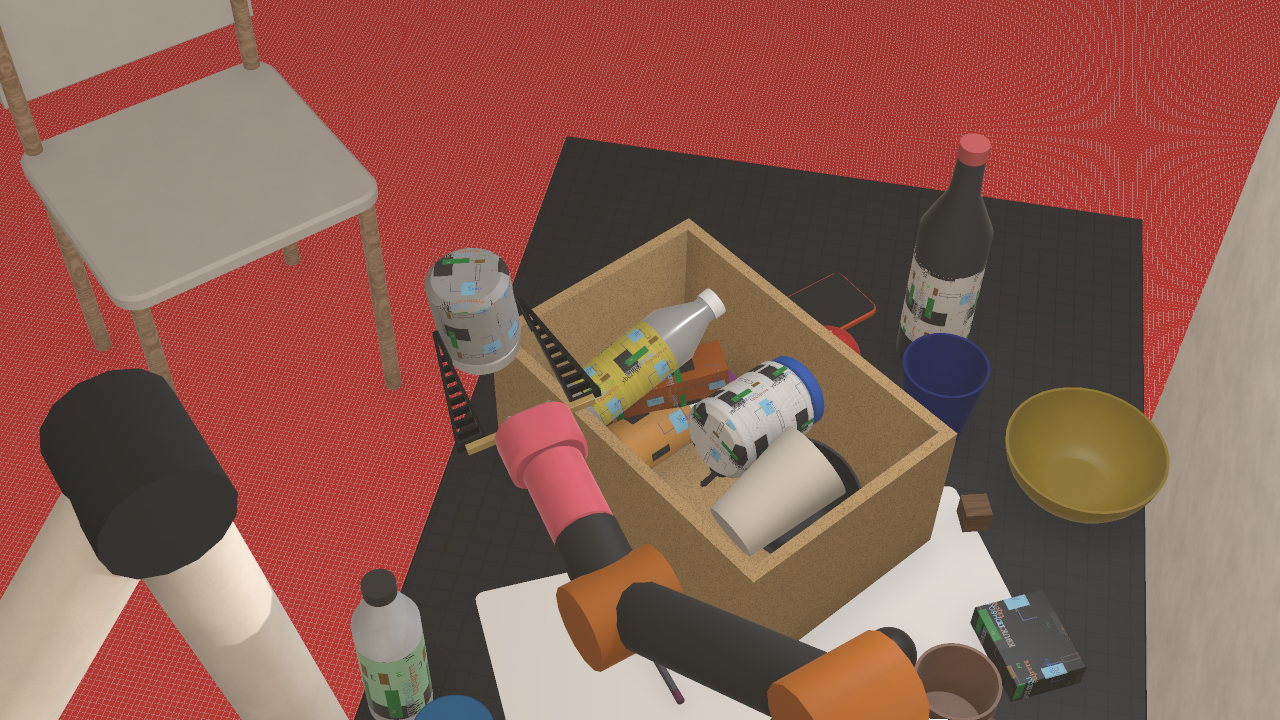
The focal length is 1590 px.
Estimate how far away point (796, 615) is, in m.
1.48
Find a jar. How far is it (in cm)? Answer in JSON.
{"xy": [474, 309], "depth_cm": 131.3}
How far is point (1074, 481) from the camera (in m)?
1.66
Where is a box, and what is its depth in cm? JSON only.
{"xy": [1028, 645], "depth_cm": 149.4}
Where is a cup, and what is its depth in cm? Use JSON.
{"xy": [777, 492], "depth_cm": 144.2}
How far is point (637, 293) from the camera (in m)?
1.67
